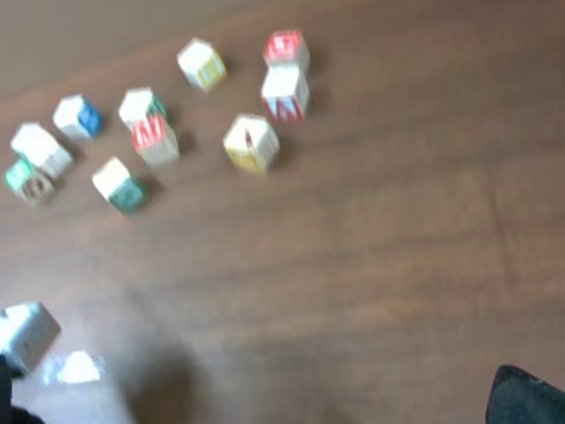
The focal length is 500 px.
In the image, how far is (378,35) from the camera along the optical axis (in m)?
0.451

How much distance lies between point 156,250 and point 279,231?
10.6cm

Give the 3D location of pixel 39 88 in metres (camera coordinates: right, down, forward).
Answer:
(-0.312, -0.159, 0.614)

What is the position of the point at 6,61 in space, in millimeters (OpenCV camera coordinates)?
(-338, -184, 582)

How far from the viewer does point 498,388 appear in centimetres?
9.5

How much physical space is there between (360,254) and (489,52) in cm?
19.8

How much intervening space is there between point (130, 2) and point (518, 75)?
0.398m

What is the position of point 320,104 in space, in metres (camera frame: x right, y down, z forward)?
(0.032, -0.092, 0.429)

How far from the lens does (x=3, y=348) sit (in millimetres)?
261

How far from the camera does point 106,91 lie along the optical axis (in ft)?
1.825

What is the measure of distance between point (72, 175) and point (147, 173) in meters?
0.095

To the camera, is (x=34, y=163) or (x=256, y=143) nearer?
(x=256, y=143)

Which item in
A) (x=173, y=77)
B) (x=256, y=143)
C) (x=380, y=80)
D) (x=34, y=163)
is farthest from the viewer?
(x=173, y=77)

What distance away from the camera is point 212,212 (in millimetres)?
406

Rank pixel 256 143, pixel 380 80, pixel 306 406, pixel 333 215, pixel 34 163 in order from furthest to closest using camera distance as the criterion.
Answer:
pixel 34 163 → pixel 380 80 → pixel 256 143 → pixel 333 215 → pixel 306 406

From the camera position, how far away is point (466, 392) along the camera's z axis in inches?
10.89

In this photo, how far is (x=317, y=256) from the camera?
35.2cm

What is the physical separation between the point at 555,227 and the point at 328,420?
0.178 m

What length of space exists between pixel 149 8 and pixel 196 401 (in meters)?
0.424

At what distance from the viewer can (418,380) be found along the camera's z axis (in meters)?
0.287

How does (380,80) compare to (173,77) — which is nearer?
(380,80)

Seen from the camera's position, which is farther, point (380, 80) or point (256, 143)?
point (380, 80)

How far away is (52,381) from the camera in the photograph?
367mm
